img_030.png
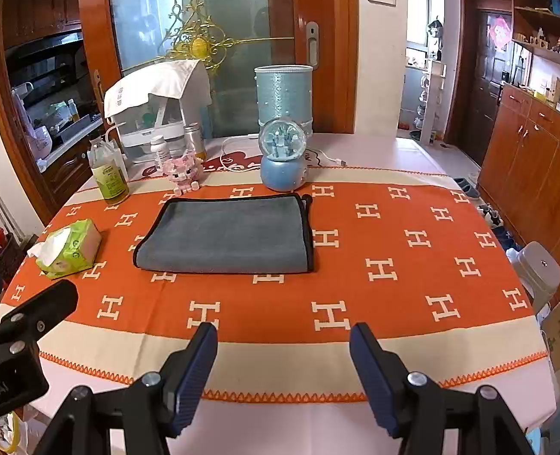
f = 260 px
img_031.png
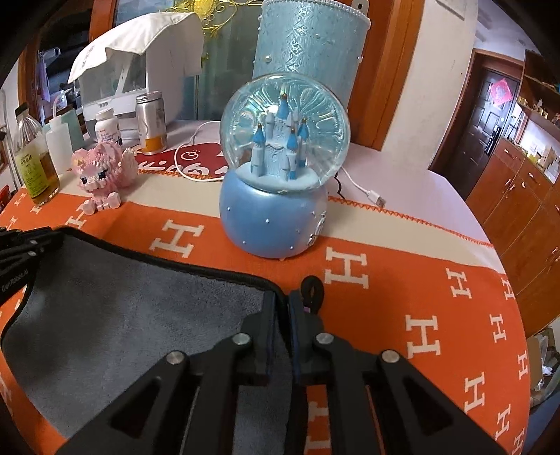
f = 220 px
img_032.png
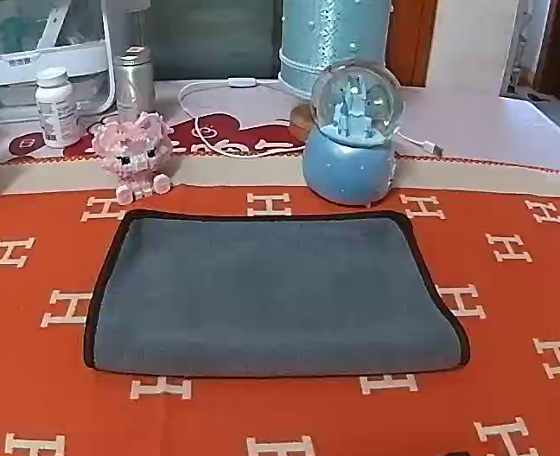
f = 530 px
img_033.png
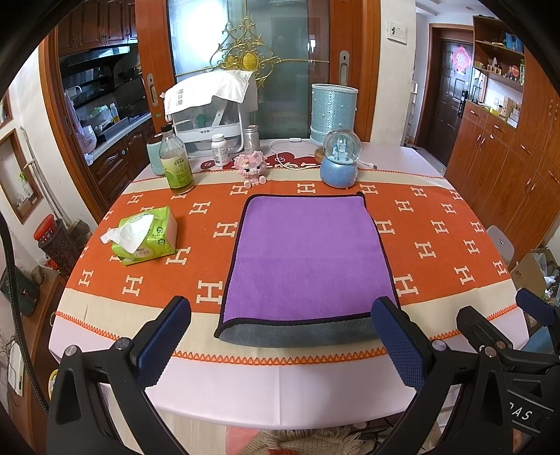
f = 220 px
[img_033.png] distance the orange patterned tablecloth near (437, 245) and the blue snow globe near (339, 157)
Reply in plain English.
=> My estimate is 322 millimeters.
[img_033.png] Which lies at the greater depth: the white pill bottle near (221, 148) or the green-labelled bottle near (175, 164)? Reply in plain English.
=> The white pill bottle.
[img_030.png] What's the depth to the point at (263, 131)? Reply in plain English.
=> It's about 507 millimeters away.
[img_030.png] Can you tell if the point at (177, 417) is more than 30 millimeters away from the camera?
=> Yes.
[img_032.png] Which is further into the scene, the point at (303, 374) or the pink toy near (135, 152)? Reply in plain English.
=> The pink toy near (135, 152) is further away.
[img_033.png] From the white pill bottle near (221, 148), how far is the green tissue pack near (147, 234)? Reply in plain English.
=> roughly 379 millimeters
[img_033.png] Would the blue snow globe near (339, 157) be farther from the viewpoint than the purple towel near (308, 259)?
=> Yes.
